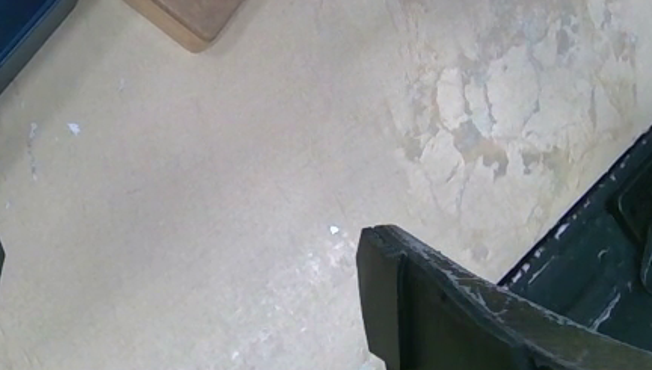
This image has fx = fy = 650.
Question: Is the spot at (642, 222) further back in the scene than the spot at (522, 367)?
Answer: yes

Question: Which is nearer to us in this shot, the spot at (181, 287) or the spot at (595, 252)?
Answer: spot at (181, 287)

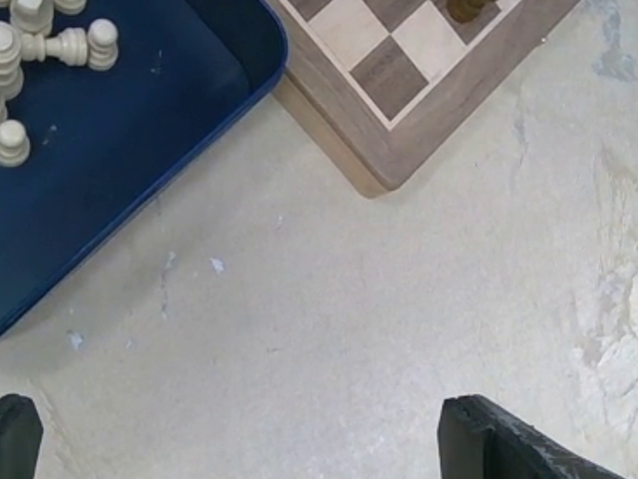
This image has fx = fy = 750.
Question: Is the spot at (111, 276) further back in the scene than the spot at (498, 108)?
Answer: no

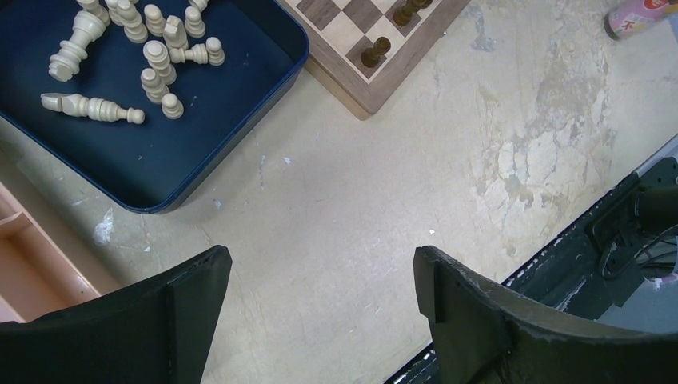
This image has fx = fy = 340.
Question: Is the spot at (438, 86) further back in the scene than the spot at (84, 234)?
Answer: yes

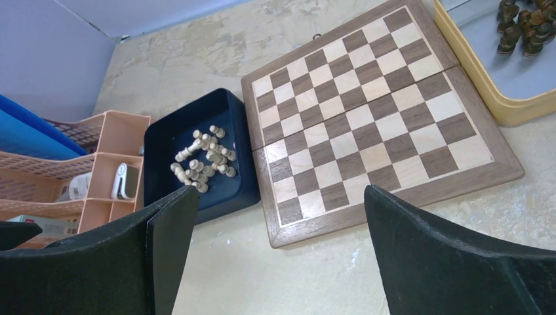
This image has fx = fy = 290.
Question: Is the spot at (86, 260) further back in the scene than the spot at (354, 126)?
Answer: no

